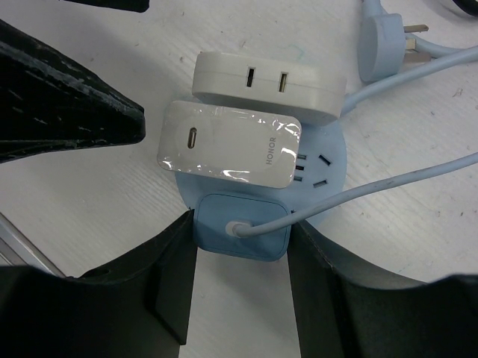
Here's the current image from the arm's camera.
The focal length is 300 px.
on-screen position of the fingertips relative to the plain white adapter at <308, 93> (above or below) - below
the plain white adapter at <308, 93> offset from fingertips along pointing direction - 1.6 centimeters
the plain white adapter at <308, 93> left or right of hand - right
